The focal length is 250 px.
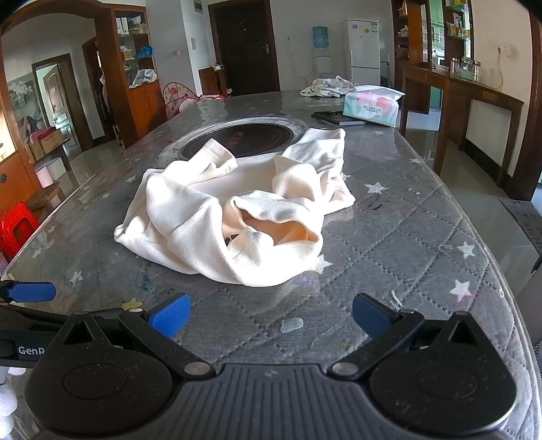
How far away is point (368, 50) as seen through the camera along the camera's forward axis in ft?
9.21

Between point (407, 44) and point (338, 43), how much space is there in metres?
1.13

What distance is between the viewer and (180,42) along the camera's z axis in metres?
2.66

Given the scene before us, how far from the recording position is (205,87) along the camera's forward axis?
10.985 feet

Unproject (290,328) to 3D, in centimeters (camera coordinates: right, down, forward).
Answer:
(1.3, 6.5, 16.5)

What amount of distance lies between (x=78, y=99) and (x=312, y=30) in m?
4.25

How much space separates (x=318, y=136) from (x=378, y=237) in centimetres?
26.4

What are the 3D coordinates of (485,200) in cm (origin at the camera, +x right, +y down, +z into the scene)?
(153.9, -24.1, 130.0)

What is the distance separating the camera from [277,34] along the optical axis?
10.489ft

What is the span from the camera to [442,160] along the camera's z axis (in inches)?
54.93

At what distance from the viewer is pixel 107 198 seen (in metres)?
0.36

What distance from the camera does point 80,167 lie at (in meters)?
2.87

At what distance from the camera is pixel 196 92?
3.18m

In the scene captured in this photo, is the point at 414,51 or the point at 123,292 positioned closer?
the point at 123,292

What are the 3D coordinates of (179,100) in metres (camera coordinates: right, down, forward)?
(-1.341, -1.962, 3.123)

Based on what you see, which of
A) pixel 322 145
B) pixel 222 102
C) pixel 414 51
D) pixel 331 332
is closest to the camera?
pixel 331 332

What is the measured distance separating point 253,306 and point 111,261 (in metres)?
0.17

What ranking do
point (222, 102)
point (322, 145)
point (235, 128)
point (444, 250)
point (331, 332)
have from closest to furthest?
point (331, 332) → point (444, 250) → point (322, 145) → point (235, 128) → point (222, 102)

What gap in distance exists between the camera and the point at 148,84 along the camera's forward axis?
9.255 feet

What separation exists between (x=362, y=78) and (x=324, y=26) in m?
1.11

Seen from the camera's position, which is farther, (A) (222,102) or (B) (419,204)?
(A) (222,102)

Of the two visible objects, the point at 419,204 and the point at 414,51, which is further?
the point at 414,51

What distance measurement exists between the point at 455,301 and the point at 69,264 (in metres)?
0.41
